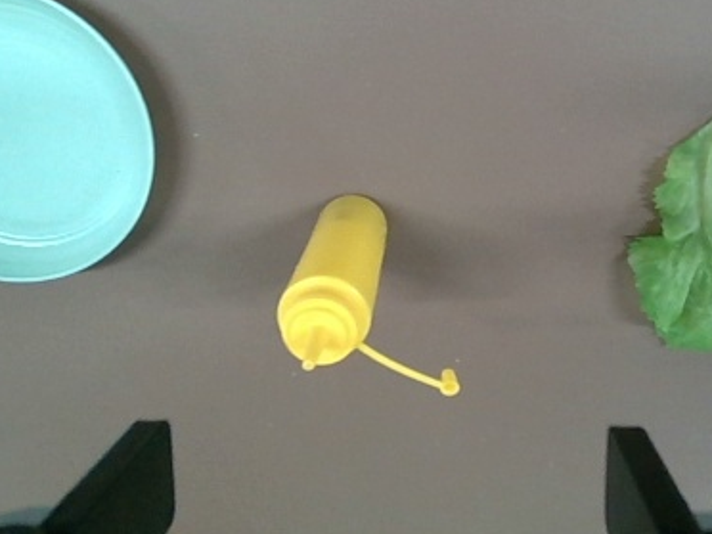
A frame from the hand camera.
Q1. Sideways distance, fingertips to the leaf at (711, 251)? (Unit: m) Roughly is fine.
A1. Right: 0.20 m.

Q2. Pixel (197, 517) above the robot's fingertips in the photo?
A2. No.

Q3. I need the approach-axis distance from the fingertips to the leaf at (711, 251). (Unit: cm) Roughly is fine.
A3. 34 cm.

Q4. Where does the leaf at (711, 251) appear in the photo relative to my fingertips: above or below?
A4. Above.

